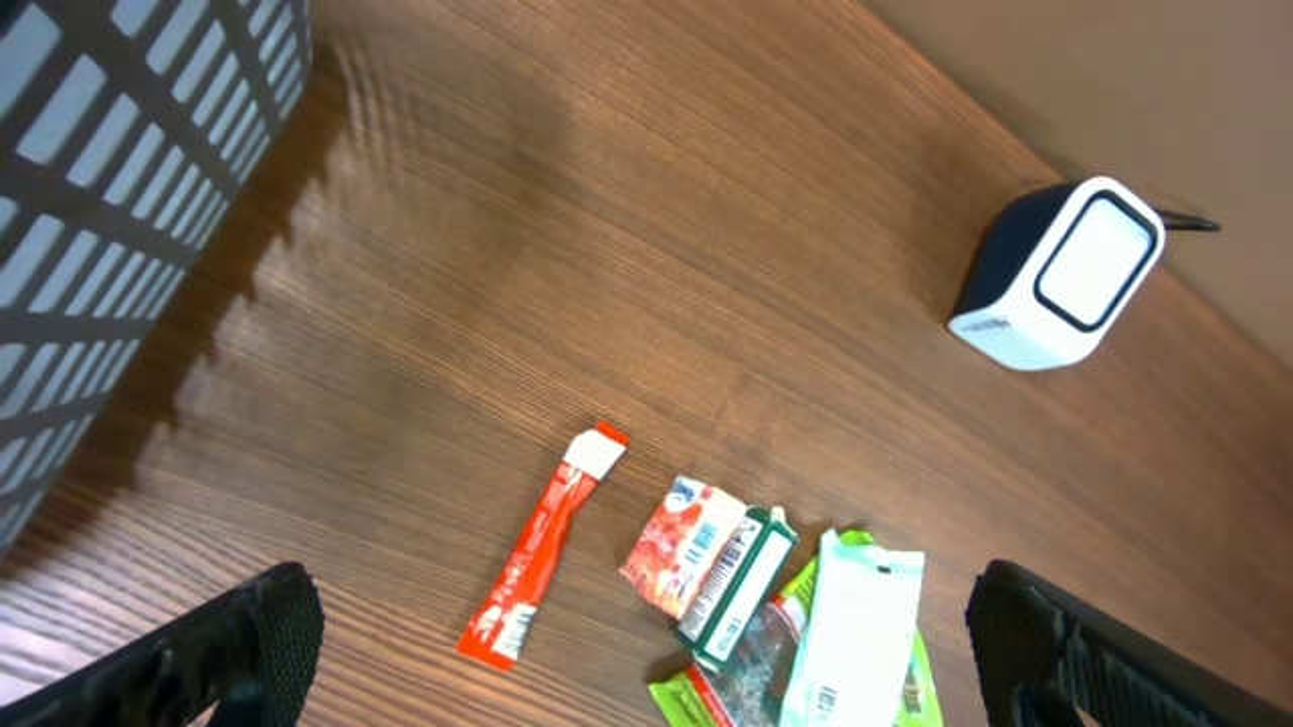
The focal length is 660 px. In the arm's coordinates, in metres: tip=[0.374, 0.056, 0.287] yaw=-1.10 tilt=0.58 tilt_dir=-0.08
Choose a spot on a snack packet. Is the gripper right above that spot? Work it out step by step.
Snack packet: at (689, 528)
Going straight down, the gripper lands at: (478, 436)
Gap right in the picture ≈ 0.114 m
Gap up in the picture ≈ -0.050 m
Picture right, in the arm's axes = (cos(yaw), sin(yaw)) = (cos(-1.10), sin(-1.10)) = (0.454, -0.891)
Picture up, in the arm's axes = (-sin(yaw), cos(yaw)) = (0.891, 0.454)
Move = gap right × picture right + gap up × picture up = 0.114 × (0.454, -0.891) + (-0.050) × (0.891, 0.454) = (0.007, -0.124) m
New position = tip + move = (0.374, 0.056) + (0.007, -0.124) = (0.381, -0.068) m
Distance to move = √(0.007² + (-0.124)²) = 0.124 m
Lined up (within 0.02 m)? 0.124 ≥ 0.02, so no
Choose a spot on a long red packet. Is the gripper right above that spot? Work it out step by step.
Long red packet: at (491, 643)
Going straight down, the gripper lands at: (478, 436)
Gap right in the picture ≈ 0.009 m
Gap up in the picture ≈ -0.118 m
Picture right, in the arm's axes = (cos(yaw), sin(yaw)) = (cos(-1.10), sin(-1.10)) = (0.454, -0.891)
Picture up, in the arm's axes = (-sin(yaw), cos(yaw)) = (0.891, 0.454)
Move = gap right × picture right + gap up × picture up = 0.009 × (0.454, -0.891) + (-0.118) × (0.891, 0.454) = (-0.101, -0.062) m
New position = tip + move = (0.374, 0.056) + (-0.101, -0.062) = (0.273, -0.006) m
Distance to move = √((-0.101)² + (-0.062)²) = 0.119 m
Lined up (within 0.02 m)? 0.119 ≥ 0.02, so no
